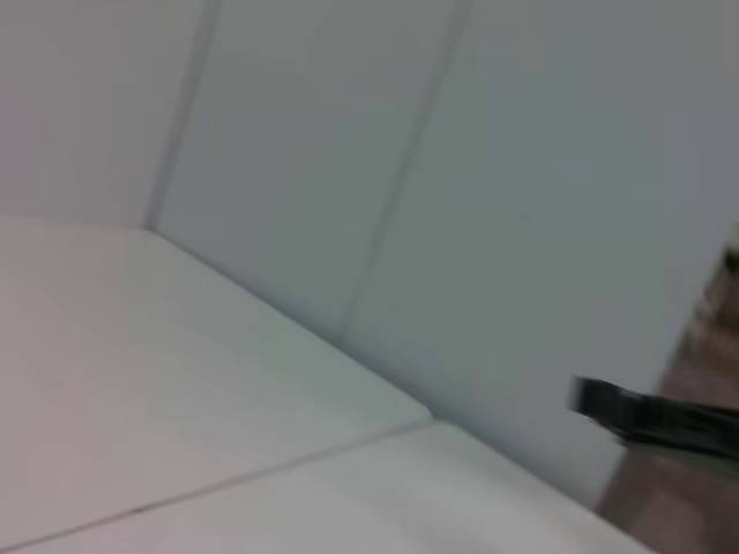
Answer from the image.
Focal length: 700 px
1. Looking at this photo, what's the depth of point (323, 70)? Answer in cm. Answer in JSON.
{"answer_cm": 96.8}
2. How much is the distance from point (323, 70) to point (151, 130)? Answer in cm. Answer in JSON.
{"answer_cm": 29.3}
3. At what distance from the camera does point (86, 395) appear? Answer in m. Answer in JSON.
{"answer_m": 0.581}
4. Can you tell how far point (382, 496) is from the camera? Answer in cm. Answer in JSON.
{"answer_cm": 60.9}
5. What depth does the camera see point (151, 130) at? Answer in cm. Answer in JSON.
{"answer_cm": 107.4}
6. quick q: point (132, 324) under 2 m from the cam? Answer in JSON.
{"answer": true}
